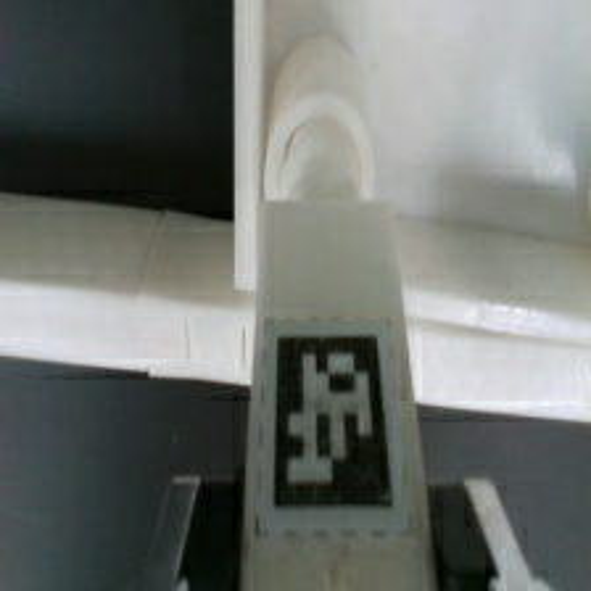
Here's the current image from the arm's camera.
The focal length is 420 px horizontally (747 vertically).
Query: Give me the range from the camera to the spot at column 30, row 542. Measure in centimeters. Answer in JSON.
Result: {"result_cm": 24.9}
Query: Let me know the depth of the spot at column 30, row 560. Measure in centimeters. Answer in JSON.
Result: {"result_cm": 25.6}
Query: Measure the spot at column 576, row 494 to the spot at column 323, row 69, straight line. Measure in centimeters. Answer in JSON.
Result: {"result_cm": 19.3}
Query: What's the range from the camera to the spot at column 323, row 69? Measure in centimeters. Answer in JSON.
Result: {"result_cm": 12.8}
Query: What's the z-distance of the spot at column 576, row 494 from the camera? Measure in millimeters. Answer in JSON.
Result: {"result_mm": 219}
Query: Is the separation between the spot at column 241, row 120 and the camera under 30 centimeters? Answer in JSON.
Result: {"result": true}
